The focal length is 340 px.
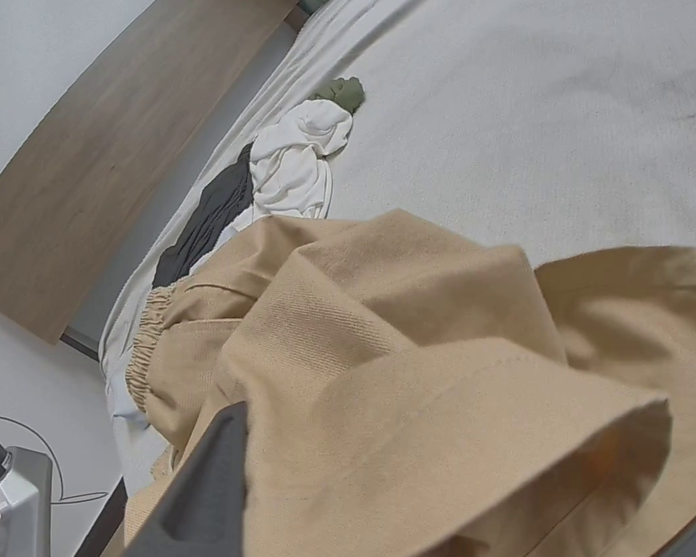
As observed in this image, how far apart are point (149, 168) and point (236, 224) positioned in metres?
0.612

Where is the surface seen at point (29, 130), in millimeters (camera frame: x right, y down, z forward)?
(-887, -407, 641)

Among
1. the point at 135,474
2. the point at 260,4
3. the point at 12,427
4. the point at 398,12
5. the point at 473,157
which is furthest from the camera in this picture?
the point at 260,4

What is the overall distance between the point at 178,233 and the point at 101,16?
0.827 m

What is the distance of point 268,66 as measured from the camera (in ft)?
3.662

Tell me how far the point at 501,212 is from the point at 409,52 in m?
0.318

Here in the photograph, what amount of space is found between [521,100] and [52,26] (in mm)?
1254

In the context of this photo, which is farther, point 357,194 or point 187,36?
point 187,36

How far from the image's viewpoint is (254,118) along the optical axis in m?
0.820

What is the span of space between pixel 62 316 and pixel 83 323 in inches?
3.13

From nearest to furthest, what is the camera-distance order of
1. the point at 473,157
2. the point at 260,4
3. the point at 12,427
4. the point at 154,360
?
the point at 154,360 < the point at 473,157 < the point at 12,427 < the point at 260,4

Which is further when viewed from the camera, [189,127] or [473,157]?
[189,127]

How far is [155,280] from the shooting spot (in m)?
0.572

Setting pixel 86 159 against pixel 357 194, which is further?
pixel 86 159

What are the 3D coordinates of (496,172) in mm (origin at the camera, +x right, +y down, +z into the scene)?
(108, -71, 237)

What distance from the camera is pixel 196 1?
33.46 inches

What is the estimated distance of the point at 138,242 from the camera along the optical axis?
87.4cm

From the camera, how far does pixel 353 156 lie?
0.387 m

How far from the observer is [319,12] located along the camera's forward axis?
40.25 inches

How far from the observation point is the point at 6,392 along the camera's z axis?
68.4cm

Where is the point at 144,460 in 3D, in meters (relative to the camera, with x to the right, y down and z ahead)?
(-0.224, 0.225, 0.340)

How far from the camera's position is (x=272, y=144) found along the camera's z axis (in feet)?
1.425

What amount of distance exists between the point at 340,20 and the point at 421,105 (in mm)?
662
